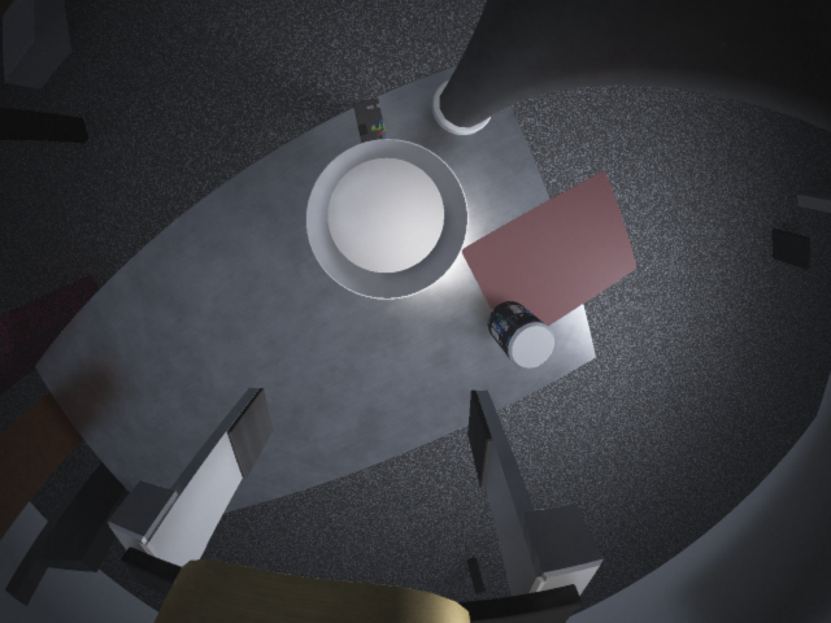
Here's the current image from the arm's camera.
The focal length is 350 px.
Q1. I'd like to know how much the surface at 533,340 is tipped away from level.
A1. 0 deg.

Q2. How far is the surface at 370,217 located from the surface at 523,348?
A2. 29.4 cm.

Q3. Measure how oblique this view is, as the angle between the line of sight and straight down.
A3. 20 deg.

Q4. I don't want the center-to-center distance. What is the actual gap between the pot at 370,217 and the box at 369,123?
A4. 1.5 cm.

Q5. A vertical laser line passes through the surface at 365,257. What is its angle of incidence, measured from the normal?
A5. 0 deg.

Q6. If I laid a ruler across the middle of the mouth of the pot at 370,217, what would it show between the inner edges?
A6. 19.4 cm.

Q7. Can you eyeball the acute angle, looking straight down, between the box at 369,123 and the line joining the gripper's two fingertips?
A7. 79 deg.

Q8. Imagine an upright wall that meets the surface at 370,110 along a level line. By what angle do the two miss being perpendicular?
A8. 0 deg.

